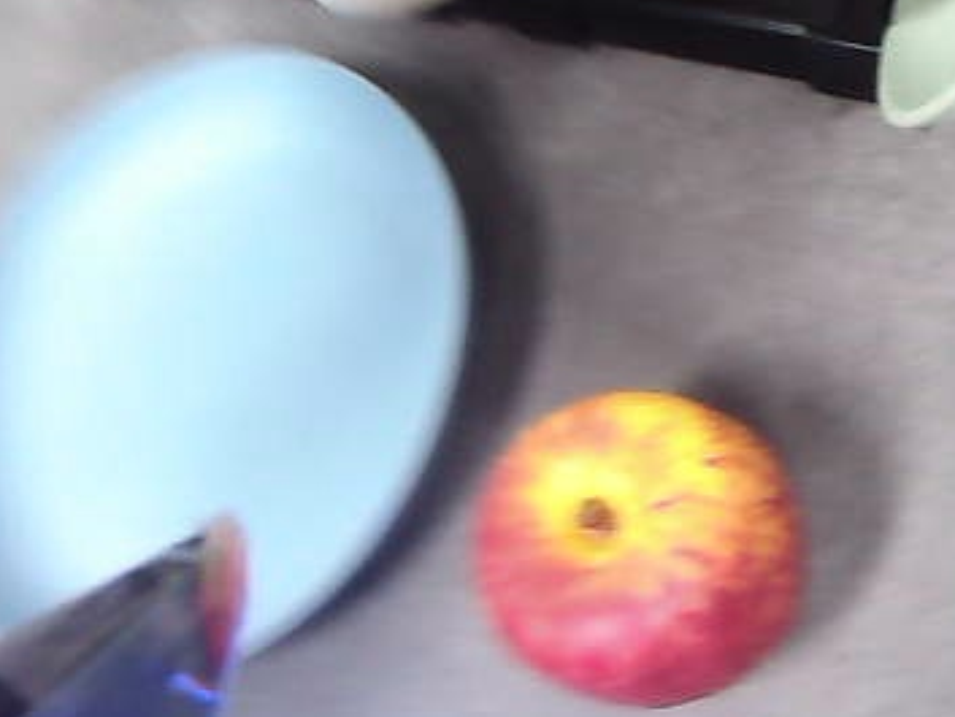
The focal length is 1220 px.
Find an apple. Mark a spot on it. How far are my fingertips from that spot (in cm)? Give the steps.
Where the fingertips would meet: pixel (615, 553), depth ~ 13.4 cm
Apple: pixel (634, 518), depth ~ 25.6 cm
Forward = object depth - fingertip depth = 25.6 - 13.4 = 12.2 cm
Right of the fingertips ~ 0.4 cm
Down from the fingertips ~ 1.6 cm
Straight-line distance = sqrt(forward**2 + right**2 + down**2) = sqrt(12.2**2 + 0.4**2 + 1.6**2) = 12.3 cm
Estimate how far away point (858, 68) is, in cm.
32.7
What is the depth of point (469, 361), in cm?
36.1
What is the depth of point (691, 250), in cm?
34.4
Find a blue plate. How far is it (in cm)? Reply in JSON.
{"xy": [212, 315], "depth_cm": 39.7}
